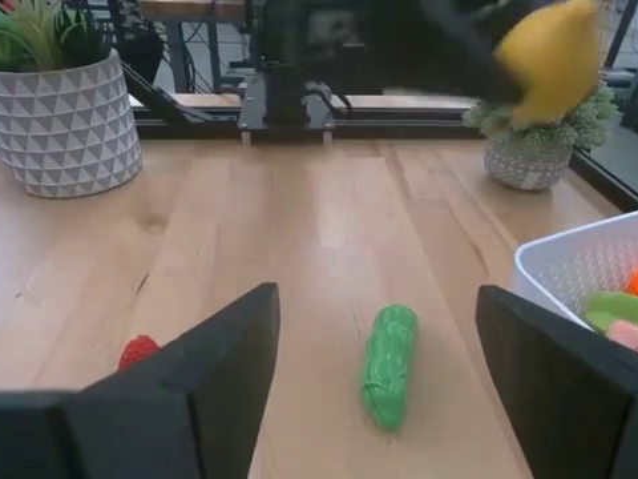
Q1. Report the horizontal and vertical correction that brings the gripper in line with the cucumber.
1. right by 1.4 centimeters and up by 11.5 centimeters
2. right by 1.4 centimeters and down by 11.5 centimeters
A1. 2

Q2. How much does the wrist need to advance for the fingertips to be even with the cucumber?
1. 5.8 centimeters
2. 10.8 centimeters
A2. 2

